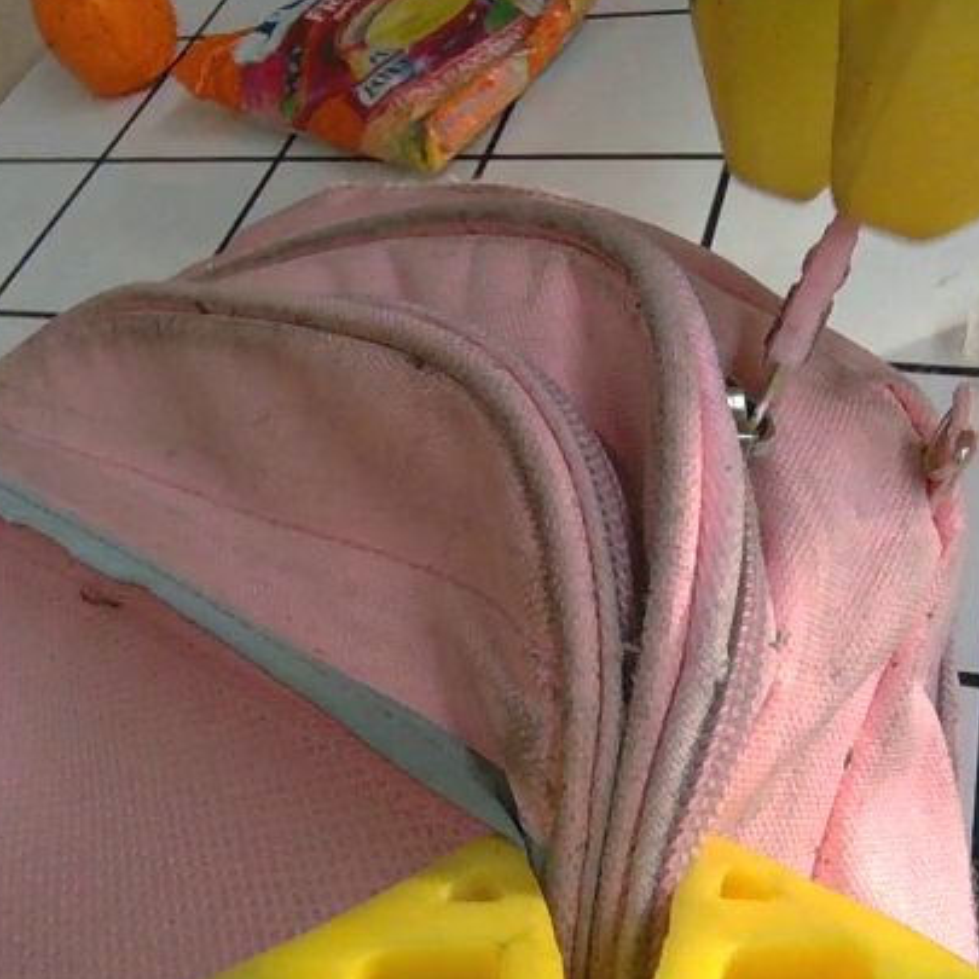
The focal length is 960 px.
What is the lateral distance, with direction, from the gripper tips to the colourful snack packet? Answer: Left 0.073 m
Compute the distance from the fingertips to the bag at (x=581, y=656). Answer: 0.026 m
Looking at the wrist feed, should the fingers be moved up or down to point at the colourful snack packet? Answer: Up
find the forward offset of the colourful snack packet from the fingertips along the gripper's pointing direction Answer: 0.364 m
